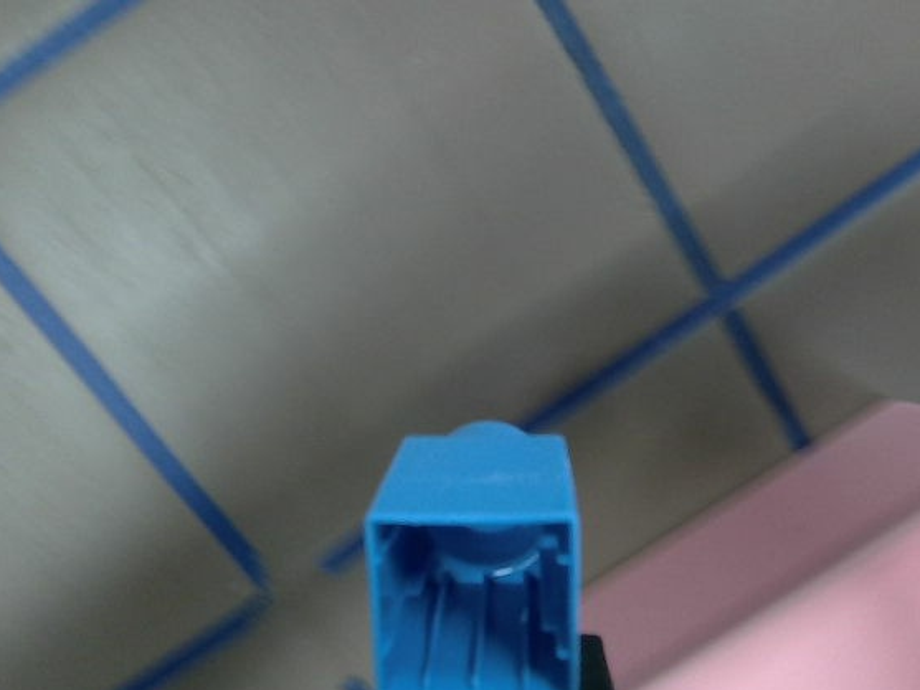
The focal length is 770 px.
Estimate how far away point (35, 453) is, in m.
0.32
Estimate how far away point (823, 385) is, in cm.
36.2
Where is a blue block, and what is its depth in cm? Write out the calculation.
Position in the image: (473, 515)
Endpoints: (371, 590), (578, 575)
Size in pixels = sqrt((578 - 371)^2 + (590 - 575)^2) = 208 px
Actual size ≈ 3.6 cm
Distance from the camera = focal length * actual size / size in pixels = 770 * 3.6 / 208 = 13.3 cm
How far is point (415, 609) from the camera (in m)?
0.15
